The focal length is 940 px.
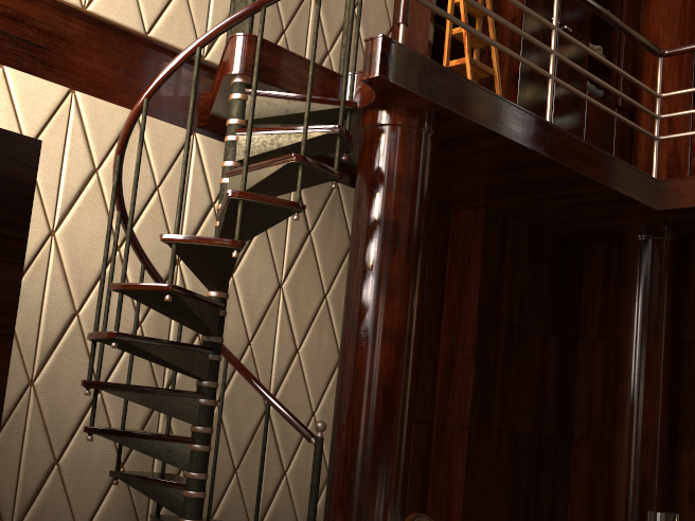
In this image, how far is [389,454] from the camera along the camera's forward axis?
11.7 ft

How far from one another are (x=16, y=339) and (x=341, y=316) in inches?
68.9

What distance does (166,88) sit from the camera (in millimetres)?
4179

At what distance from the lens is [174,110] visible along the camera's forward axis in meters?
4.20

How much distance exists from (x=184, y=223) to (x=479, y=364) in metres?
1.93

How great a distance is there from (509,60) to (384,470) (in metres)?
2.69

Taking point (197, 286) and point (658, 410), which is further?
point (658, 410)

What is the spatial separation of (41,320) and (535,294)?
9.96ft

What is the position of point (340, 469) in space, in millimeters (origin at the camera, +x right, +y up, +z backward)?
(-27, -802, -3579)

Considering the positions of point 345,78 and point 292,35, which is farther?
point 292,35

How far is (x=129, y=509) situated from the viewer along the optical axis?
150 inches

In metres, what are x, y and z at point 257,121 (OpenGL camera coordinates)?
(-0.35, 0.54, -3.65)

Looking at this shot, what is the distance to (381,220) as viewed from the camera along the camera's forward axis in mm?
3709

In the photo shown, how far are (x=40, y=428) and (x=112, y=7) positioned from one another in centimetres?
173

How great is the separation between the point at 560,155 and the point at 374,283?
124 cm

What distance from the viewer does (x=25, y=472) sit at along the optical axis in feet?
11.4

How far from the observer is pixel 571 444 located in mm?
5792

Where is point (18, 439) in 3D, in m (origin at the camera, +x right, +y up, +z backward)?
(-1.24, -0.68, -3.48)

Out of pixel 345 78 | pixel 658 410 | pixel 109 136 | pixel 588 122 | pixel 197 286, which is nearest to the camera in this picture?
pixel 345 78

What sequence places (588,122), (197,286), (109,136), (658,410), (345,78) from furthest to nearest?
1. (588,122)
2. (658,410)
3. (197,286)
4. (109,136)
5. (345,78)

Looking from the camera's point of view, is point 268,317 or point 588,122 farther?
point 588,122

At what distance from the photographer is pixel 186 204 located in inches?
162

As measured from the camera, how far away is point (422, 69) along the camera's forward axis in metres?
3.66
